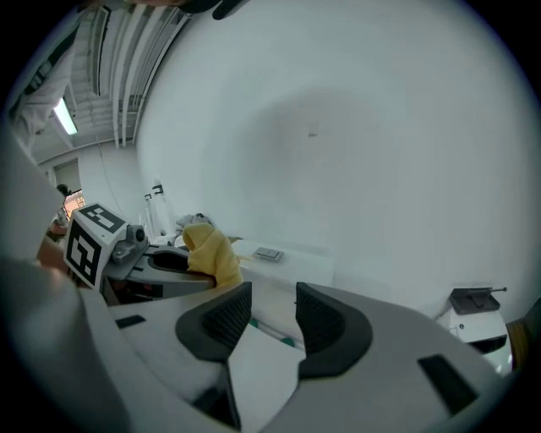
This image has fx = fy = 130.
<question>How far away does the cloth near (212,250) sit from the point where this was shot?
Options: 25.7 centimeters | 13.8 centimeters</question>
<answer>13.8 centimeters</answer>
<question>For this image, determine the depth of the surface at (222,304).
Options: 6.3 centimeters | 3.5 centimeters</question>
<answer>6.3 centimeters</answer>
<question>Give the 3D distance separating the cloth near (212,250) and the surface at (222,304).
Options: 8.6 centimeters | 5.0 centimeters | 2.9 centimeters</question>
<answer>8.6 centimeters</answer>
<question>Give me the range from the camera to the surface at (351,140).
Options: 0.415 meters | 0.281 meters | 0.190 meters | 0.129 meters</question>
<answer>0.281 meters</answer>
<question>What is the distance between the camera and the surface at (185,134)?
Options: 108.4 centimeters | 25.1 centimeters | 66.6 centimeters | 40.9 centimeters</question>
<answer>66.6 centimeters</answer>
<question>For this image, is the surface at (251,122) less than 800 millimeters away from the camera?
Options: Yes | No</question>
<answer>Yes</answer>
